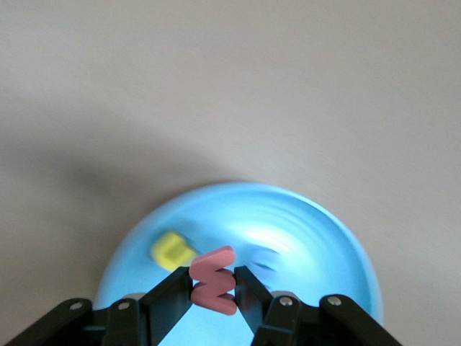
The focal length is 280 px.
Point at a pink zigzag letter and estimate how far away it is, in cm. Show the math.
Location: (210, 295)
Edge pixels: (211, 251), (213, 310)
Size in pixels = √((213 - 211)² + (310 - 251)²) = 59 px
True size ≈ 3.1 cm
Depth = focal length · true size / size in pixels = 280 · 3.1 / 59 = 14.7 cm
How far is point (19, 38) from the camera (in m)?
0.192
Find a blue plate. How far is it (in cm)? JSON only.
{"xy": [297, 248], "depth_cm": 21.4}
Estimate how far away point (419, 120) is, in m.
0.230
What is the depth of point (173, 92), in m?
0.206
